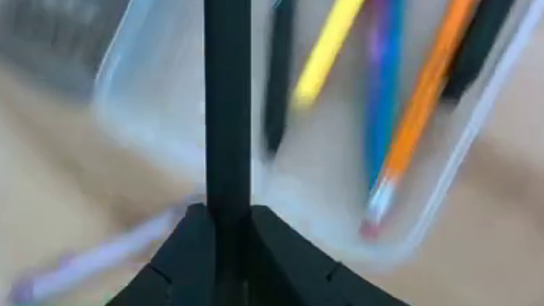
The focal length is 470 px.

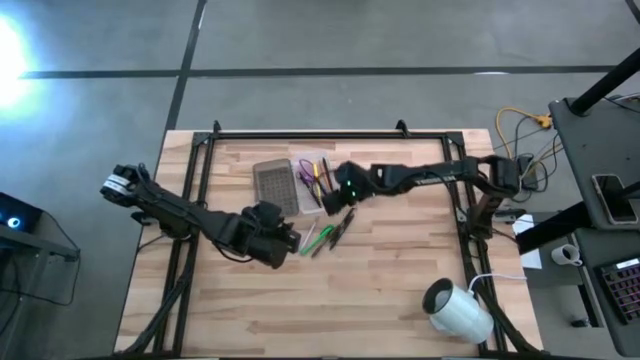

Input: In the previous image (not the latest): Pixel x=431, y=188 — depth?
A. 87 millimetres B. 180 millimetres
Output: B
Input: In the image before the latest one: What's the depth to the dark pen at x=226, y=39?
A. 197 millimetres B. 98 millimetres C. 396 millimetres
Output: B
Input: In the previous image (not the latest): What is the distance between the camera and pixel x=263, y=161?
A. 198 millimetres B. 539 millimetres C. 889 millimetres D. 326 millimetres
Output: A
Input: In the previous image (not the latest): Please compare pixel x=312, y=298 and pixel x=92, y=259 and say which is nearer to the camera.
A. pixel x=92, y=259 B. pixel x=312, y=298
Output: B
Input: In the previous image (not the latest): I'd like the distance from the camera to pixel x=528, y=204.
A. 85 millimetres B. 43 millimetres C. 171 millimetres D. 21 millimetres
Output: C
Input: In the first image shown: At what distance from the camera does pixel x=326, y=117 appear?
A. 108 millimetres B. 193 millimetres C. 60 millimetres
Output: B
